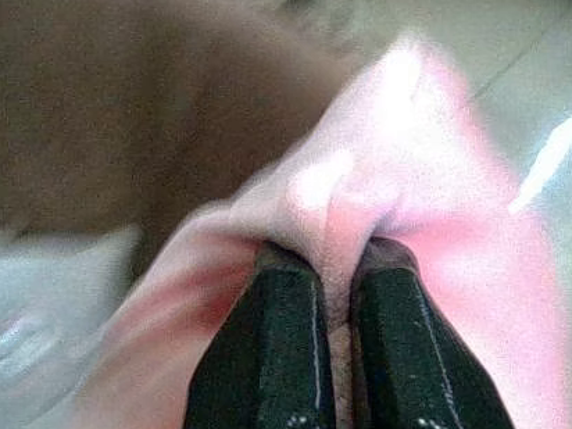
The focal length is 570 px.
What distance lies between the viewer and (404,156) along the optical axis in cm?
12.3

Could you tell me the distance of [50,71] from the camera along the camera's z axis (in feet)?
1.234

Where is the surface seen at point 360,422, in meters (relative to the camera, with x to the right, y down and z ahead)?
(0.009, 0.024, 0.067)

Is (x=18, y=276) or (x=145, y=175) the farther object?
(x=145, y=175)

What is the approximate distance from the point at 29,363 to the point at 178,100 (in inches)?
7.93

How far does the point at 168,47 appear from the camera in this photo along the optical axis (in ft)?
1.317

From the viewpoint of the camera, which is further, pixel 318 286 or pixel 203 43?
pixel 203 43

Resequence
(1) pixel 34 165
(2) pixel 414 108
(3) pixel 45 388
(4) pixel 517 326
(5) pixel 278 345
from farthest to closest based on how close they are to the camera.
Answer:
1. (1) pixel 34 165
2. (3) pixel 45 388
3. (2) pixel 414 108
4. (4) pixel 517 326
5. (5) pixel 278 345

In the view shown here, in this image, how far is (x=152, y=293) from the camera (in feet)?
0.390

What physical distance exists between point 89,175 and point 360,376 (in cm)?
35.7

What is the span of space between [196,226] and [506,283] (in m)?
0.067

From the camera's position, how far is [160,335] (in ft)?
0.364

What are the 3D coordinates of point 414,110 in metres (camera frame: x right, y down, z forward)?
(0.034, -0.028, 0.150)

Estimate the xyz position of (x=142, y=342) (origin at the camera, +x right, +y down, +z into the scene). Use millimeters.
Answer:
(-28, 25, 113)

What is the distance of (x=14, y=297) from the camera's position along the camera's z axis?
299mm

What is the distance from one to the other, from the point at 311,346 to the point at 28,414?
0.259 m

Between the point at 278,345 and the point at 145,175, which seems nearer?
the point at 278,345

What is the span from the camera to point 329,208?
87 millimetres

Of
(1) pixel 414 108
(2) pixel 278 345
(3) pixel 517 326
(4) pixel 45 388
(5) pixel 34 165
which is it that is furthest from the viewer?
(5) pixel 34 165

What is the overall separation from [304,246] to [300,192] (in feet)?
0.033

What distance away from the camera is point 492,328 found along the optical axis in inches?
4.51

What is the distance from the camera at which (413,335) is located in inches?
2.70

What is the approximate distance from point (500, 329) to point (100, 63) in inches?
13.65
